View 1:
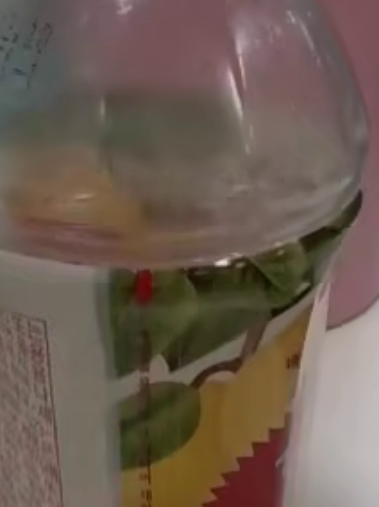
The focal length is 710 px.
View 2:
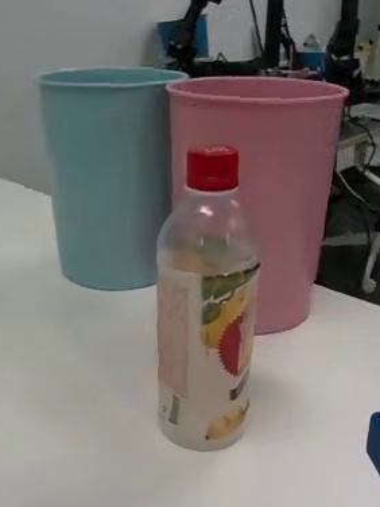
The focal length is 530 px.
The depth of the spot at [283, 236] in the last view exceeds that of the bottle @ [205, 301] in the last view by 0.150 metres.
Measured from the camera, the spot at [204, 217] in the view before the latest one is 0.084 metres away.
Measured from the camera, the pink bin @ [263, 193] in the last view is 0.452 metres away.
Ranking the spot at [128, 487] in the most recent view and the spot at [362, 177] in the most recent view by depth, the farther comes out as the spot at [362, 177] in the most recent view.
